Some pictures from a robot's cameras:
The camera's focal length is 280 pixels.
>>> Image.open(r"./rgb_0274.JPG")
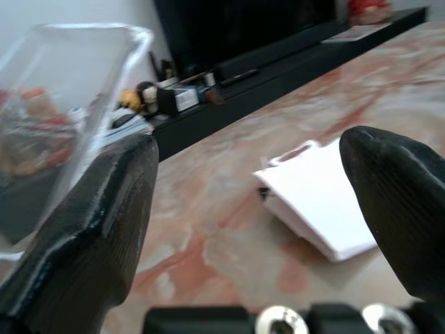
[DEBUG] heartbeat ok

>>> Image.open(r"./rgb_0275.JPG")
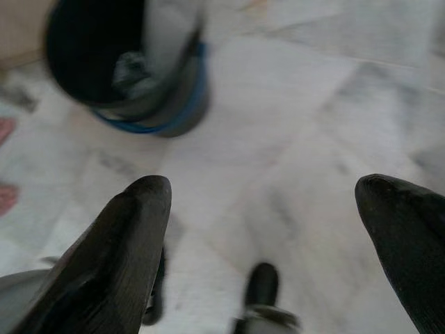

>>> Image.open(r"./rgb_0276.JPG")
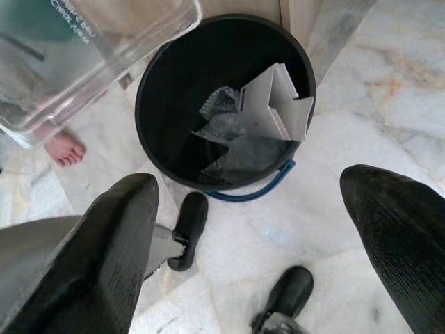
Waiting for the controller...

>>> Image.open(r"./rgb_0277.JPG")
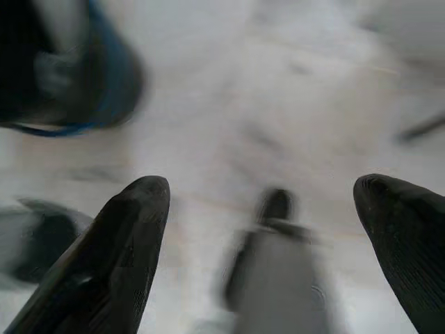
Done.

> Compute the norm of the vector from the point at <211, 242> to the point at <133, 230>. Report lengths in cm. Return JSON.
{"estimate_cm": 60.6}
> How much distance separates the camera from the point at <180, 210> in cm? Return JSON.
{"estimate_cm": 65.1}
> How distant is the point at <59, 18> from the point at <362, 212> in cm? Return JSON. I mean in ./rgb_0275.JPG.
{"estimate_cm": 59.6}
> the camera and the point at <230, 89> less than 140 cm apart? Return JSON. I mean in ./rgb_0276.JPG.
{"estimate": true}
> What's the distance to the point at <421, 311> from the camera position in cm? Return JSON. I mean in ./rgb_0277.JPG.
{"estimate_cm": 6.6}
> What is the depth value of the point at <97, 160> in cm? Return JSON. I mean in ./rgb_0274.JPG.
{"estimate_cm": 7.2}
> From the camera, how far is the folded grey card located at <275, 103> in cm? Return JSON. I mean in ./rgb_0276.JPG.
{"estimate_cm": 41.8}
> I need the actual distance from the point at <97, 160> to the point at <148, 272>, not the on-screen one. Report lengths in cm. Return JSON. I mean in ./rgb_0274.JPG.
{"estimate_cm": 18.3}
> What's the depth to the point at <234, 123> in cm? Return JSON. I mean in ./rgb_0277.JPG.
{"estimate_cm": 62.6}
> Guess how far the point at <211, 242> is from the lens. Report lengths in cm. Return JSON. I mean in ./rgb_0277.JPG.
{"estimate_cm": 64.6}
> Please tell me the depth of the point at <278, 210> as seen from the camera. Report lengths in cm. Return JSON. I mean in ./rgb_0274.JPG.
{"estimate_cm": 21.7}
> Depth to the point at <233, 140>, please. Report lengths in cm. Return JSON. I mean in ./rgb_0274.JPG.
{"estimate_cm": 39.2}
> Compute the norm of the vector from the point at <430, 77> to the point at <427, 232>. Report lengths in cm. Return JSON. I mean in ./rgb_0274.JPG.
{"estimate_cm": 42.5}
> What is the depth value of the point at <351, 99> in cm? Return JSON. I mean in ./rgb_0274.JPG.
{"estimate_cm": 39.6}
